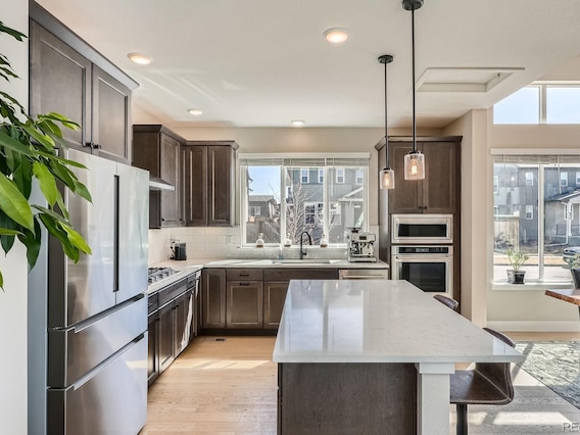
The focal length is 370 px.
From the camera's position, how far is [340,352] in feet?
4.80

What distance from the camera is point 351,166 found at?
5.14 meters

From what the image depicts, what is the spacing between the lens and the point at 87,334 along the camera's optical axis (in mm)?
1889

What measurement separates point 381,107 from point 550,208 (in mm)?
2637

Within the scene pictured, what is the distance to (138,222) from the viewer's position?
2.38 metres

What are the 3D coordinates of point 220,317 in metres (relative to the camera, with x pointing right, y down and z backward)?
(-0.83, 1.19, -4.48)

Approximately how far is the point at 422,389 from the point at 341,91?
2902 millimetres

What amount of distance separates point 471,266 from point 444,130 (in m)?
1.95

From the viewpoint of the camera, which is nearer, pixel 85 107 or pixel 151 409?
pixel 85 107

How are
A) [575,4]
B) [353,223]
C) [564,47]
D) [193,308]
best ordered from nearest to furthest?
[575,4] < [564,47] < [193,308] < [353,223]

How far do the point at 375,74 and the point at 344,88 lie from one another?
43 centimetres

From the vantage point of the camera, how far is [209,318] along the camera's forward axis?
176 inches

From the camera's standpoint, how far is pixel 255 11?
88.3 inches

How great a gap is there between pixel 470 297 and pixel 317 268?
1.80m

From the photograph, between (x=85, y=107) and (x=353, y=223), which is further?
(x=353, y=223)

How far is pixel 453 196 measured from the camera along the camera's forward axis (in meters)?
4.56

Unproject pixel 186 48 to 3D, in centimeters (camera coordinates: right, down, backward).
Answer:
(-76, -124, -276)

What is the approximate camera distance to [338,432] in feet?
5.35

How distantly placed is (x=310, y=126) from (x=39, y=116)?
4.31 metres

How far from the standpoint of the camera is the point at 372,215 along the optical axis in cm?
514

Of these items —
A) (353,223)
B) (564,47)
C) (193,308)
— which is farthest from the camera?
(353,223)

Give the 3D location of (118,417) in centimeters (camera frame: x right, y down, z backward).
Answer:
(-98, 115, -218)

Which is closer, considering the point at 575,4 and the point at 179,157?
the point at 575,4
